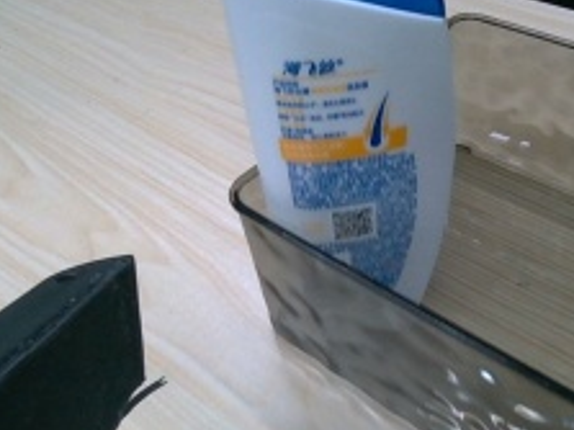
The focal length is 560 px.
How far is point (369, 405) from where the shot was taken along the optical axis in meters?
0.207

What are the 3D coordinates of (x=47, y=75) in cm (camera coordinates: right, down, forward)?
(-16.1, -9.5, 40.8)

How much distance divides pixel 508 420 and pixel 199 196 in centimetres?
20.0

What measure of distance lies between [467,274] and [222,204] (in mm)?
129

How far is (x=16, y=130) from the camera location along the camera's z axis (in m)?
0.367

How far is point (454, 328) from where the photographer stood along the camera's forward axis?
0.139 metres

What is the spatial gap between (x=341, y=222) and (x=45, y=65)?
12.94 inches

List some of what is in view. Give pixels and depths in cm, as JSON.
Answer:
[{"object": "bin wall", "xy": [456, 374], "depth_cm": 14.9}, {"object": "bottle", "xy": [353, 88], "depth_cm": 14.0}]

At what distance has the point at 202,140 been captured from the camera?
1.103ft

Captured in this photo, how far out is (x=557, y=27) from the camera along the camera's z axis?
37.7 centimetres

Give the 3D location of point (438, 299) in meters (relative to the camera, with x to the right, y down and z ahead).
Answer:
(0.066, 0.037, 0.234)

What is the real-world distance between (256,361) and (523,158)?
16.8cm

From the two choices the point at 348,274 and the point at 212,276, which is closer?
the point at 348,274

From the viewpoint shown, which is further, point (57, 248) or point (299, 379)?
point (57, 248)

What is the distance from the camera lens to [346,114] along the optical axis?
0.474 feet

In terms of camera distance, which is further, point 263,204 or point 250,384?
point 250,384

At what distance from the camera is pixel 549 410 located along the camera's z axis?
128 mm

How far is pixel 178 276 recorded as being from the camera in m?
0.265
